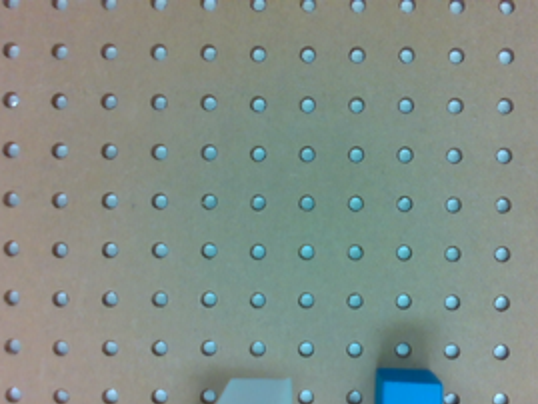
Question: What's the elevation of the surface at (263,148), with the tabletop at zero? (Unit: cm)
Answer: 0.0 cm

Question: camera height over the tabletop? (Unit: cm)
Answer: 31.2 cm

